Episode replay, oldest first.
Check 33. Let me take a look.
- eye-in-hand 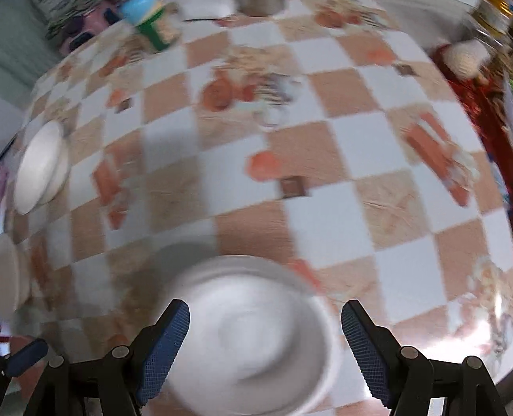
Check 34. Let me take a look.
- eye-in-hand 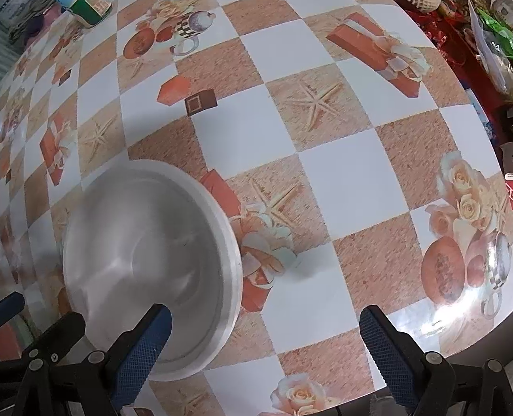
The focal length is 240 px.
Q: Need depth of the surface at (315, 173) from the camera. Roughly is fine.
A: roughly 20 cm
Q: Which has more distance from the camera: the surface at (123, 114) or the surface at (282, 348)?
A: the surface at (123, 114)
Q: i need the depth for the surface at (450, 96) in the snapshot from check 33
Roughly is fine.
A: roughly 25 cm
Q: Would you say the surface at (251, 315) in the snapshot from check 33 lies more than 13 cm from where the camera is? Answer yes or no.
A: yes
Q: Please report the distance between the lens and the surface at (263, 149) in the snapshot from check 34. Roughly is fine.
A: roughly 21 cm
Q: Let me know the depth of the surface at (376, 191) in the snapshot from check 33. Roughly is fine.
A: roughly 23 cm
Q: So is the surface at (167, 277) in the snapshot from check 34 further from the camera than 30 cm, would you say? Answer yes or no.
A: no
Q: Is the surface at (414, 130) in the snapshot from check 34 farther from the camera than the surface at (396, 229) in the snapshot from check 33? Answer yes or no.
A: no
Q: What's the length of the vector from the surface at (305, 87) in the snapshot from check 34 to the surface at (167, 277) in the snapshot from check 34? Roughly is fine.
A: roughly 21 cm
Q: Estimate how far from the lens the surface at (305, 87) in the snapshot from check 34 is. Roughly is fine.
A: roughly 21 cm
